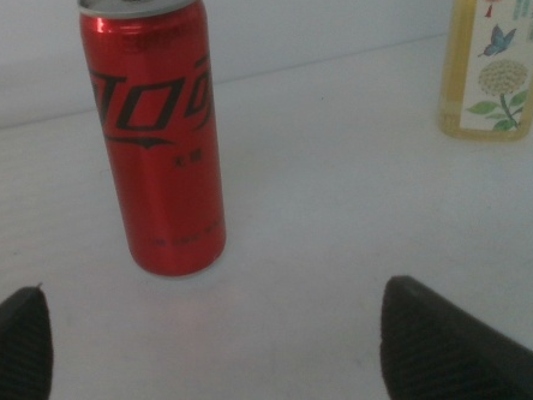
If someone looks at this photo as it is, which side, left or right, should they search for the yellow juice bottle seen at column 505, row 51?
right
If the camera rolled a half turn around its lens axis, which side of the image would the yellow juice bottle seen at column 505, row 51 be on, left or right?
left
